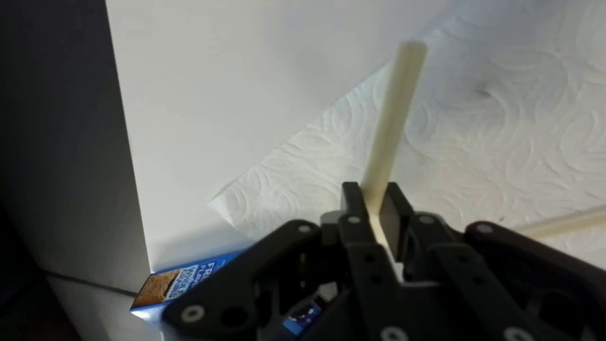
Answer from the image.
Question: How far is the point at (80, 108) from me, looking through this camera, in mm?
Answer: 455 mm

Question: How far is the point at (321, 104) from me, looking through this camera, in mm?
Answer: 178 mm

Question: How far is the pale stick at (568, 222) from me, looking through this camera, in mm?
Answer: 202 mm

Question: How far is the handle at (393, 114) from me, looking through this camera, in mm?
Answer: 167 mm

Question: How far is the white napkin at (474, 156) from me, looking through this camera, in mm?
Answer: 181 mm

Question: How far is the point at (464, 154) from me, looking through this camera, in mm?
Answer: 181 mm

